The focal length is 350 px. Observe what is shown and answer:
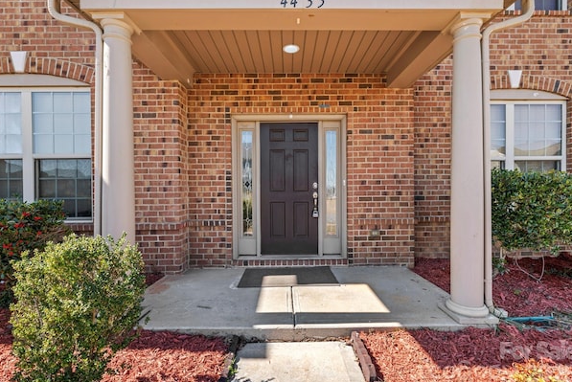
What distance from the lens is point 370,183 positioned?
512 centimetres

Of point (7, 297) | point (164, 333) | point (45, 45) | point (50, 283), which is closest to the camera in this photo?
point (50, 283)

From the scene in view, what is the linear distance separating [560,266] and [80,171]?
7.04 metres

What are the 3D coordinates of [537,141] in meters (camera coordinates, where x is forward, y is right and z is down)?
(5.45, 3.98, -0.79)

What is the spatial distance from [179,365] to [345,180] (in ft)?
11.3

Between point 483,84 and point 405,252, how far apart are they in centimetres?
274

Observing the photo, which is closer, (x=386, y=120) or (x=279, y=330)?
(x=279, y=330)

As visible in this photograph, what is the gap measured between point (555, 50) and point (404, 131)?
105 inches

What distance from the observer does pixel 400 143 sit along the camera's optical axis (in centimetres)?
512

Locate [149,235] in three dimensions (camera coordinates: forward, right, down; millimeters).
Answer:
(4859, -1884, 626)

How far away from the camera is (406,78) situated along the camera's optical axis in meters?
4.66

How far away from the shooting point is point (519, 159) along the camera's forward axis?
544 centimetres

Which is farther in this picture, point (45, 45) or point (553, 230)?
point (45, 45)

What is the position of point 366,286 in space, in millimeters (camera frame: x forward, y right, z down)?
(4114, 960, 1140)

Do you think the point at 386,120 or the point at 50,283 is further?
the point at 386,120

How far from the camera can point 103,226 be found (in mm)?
3072

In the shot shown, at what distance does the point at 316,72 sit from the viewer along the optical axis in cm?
507

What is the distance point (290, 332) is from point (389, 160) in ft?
10.1

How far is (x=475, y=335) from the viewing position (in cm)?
288

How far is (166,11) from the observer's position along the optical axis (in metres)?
3.04

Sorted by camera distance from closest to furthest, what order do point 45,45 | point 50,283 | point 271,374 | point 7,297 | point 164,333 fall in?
point 50,283, point 271,374, point 164,333, point 7,297, point 45,45

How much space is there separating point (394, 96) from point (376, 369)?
12.7 feet

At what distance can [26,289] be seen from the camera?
197cm
